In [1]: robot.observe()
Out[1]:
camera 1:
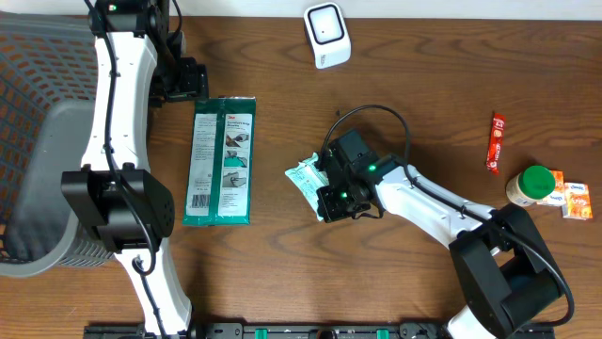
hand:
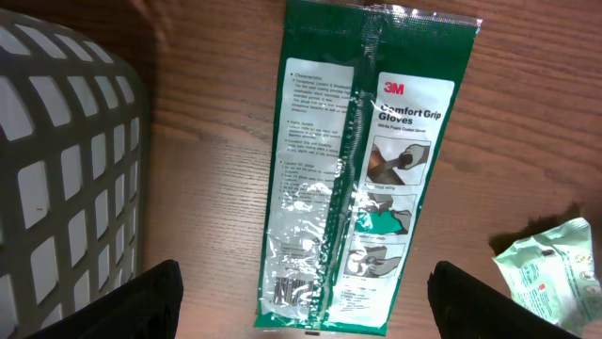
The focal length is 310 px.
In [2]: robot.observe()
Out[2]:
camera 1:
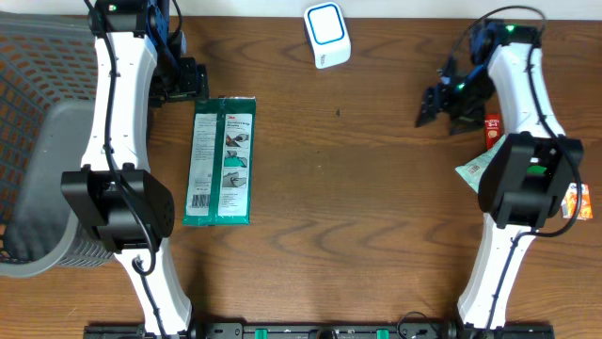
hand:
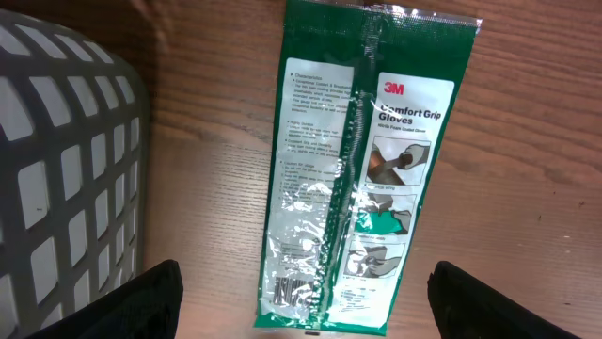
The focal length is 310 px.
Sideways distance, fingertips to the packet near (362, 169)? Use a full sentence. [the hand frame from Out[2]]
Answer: The arm's lateral step to align the jaws with the packet near (362, 169) is 2.0 inches right.
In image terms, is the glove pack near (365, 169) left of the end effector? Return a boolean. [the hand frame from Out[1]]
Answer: false
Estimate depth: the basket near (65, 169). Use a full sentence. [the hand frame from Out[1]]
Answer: Relative to the camera, the basket near (65, 169) sits at a depth of 5.1 inches.
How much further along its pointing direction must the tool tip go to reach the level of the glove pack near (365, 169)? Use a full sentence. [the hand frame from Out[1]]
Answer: Projected onto the approach axis, the distance from the fingertips to the glove pack near (365, 169) comes to 6.0 inches.
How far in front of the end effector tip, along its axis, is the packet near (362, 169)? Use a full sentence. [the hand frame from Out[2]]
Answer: Projected onto the approach axis, the distance from the fingertips to the packet near (362, 169) comes to 6.0 inches.
